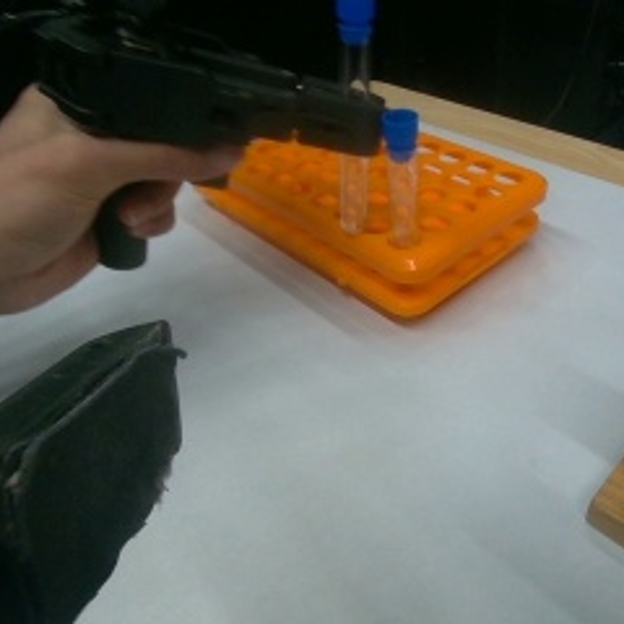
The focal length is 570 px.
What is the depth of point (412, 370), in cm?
28.9
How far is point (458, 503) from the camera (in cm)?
23.1
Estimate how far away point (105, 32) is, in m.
0.215
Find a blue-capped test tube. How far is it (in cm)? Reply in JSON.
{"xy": [401, 118], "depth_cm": 24.9}
